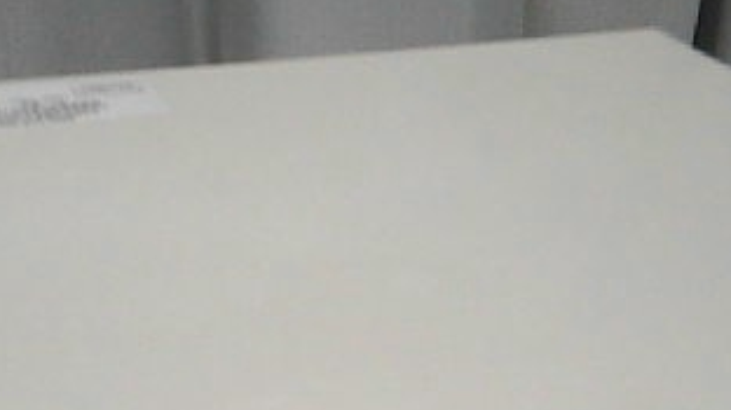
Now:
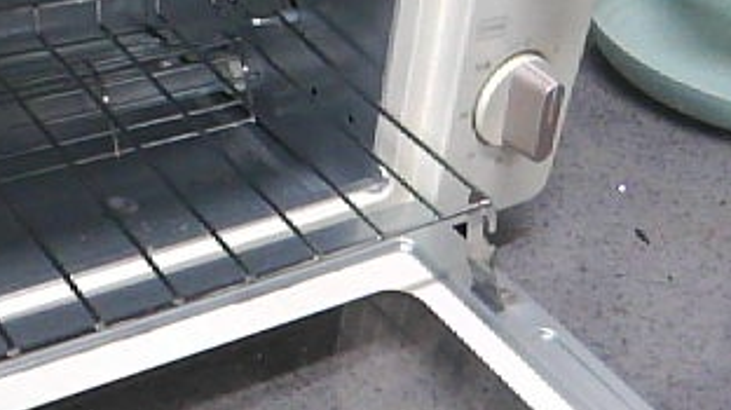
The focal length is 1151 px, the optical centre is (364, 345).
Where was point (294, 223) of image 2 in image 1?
out of view
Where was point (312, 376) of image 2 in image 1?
out of view
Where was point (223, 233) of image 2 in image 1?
out of view
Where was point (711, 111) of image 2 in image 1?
out of view
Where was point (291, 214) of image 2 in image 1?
out of view
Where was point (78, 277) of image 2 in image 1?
out of view
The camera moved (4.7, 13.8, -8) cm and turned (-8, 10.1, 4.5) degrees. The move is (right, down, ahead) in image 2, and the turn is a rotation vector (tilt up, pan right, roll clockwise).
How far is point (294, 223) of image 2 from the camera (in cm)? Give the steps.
Same point in image 1: out of view, so can't triangulate
Depth ≈ 40.5 cm
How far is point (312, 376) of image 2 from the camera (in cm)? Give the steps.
Same point in image 1: out of view, so can't triangulate
Depth ≈ 40.8 cm
